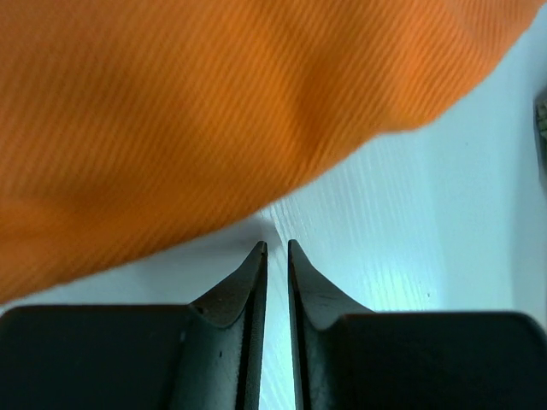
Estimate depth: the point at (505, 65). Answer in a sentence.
The estimated depth of the point at (505, 65) from the camera is 19.0 cm.
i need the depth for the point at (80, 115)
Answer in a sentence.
The point at (80, 115) sits 11.5 cm from the camera.
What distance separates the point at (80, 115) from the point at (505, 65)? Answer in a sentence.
The vector from the point at (80, 115) to the point at (505, 65) has a length of 21.8 cm.
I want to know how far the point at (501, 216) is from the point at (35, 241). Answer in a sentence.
Measured in 3D, the distance from the point at (501, 216) to the point at (35, 241) is 25.2 cm.
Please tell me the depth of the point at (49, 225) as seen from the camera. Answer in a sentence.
The range from the camera to the point at (49, 225) is 11.7 cm.
